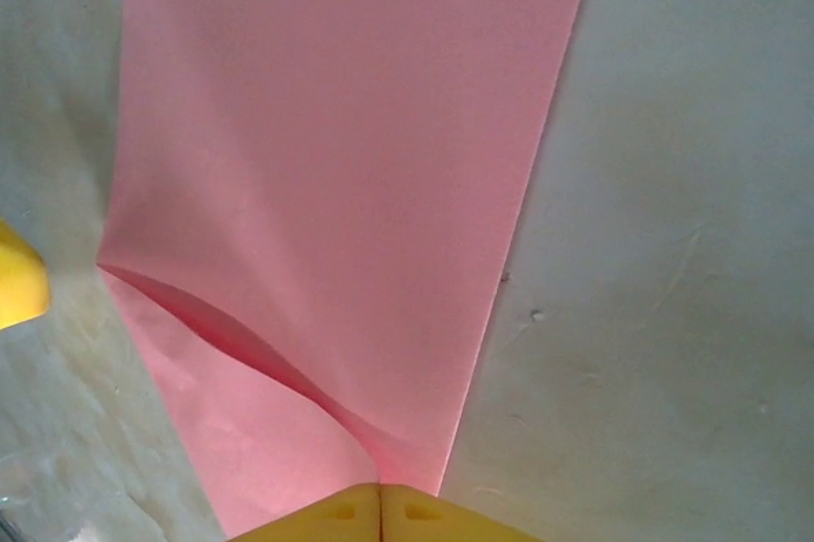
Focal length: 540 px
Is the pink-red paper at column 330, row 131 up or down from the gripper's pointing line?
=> up
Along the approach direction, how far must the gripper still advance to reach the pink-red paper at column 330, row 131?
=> about 0.027 m
